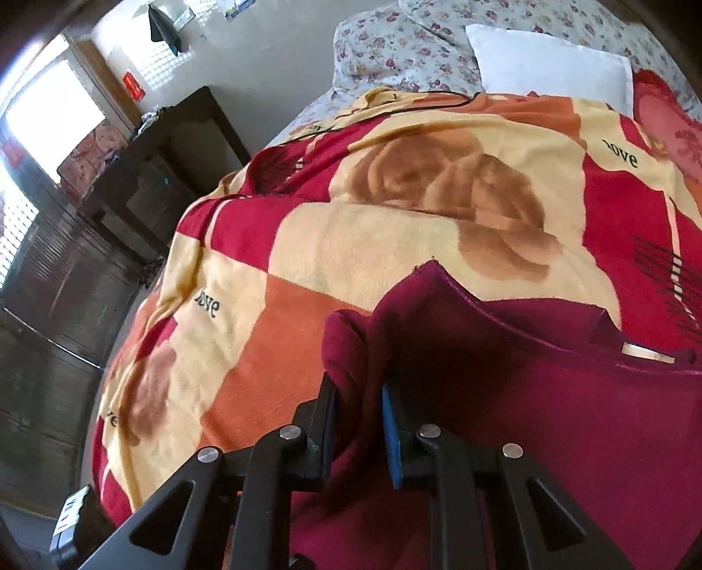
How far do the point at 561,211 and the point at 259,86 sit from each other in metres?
1.398

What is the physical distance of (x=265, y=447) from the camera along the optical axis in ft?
0.222

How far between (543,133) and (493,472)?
11.81 inches

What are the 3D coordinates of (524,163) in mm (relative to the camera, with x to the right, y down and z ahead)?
(158, -137, 186)

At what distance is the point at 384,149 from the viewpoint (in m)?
0.226

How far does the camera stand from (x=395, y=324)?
0.121 meters

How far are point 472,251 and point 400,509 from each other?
0.148 metres

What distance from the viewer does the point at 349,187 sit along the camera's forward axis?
0.235 metres

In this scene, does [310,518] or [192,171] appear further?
[192,171]

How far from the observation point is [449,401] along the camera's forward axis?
0.120 meters

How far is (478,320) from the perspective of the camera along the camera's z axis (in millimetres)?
117

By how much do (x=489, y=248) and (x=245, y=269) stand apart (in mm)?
204

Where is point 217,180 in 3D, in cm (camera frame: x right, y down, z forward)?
(-96.9, -94.4, 160.8)

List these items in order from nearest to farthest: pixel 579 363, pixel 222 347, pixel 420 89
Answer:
pixel 579 363
pixel 222 347
pixel 420 89

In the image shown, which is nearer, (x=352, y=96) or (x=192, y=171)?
(x=352, y=96)

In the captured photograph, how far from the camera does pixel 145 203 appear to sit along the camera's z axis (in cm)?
140.2

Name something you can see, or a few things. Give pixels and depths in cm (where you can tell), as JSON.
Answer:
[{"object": "white pillow", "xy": [548, 65]}, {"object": "dark wooden cabinet", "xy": [145, 175], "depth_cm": 131.8}, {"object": "bright window", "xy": [48, 113]}, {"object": "maroon garment", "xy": [526, 394], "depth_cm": 10.7}, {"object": "blanket", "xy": [395, 245], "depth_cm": 16.9}]

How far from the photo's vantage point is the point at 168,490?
0.049 metres
